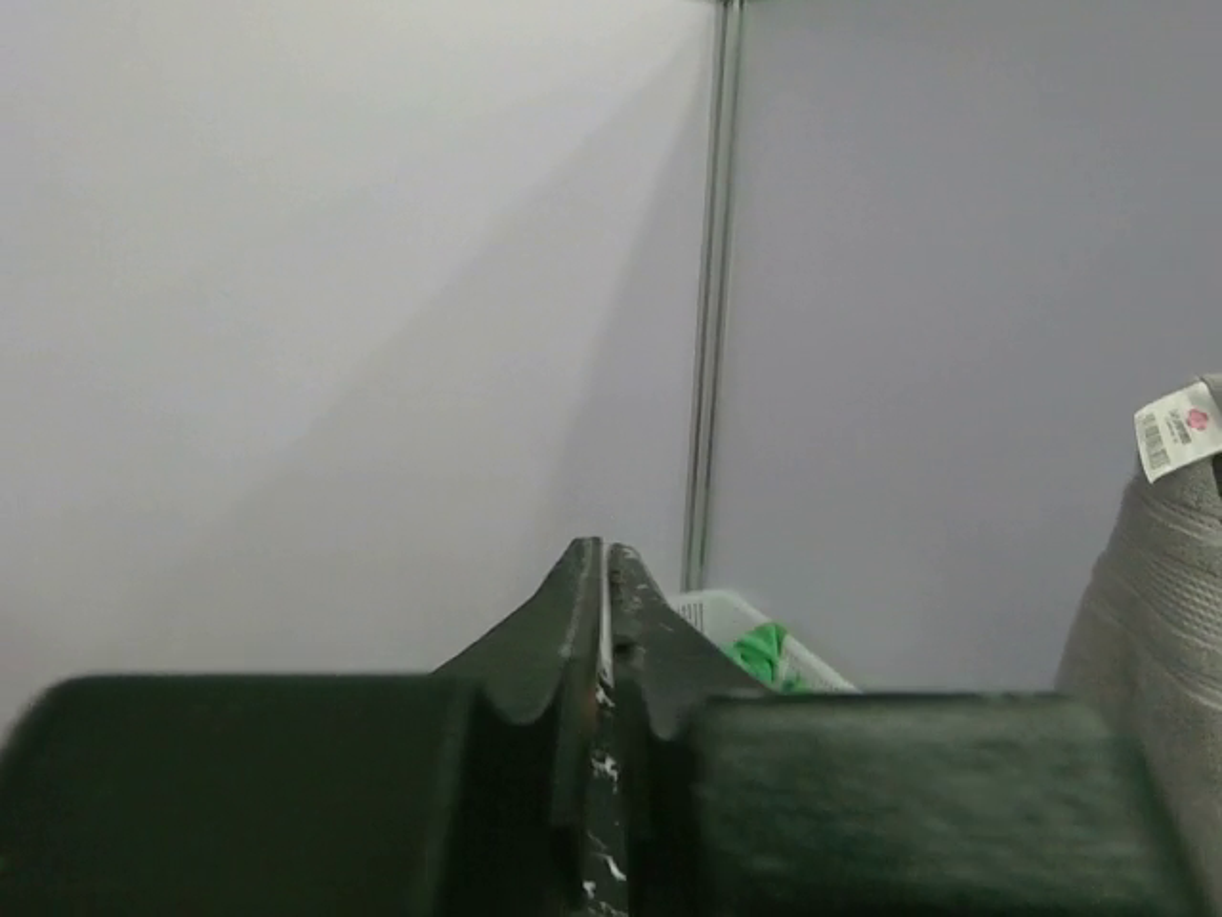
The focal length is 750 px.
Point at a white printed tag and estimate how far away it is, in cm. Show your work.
Location: (1180, 425)
Opposite edges: (1163, 397), (1191, 462)
Span in pixels = √((1191 − 1163)² + (462 − 397)²) = 71 px
True span ≈ 3.0 cm
Depth = focal length × true span ÷ span in pixels = 750 × 3.0 ÷ 71 = 31.7 cm
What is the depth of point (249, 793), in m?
0.031
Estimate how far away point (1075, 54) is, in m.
0.662
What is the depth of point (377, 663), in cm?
86.8
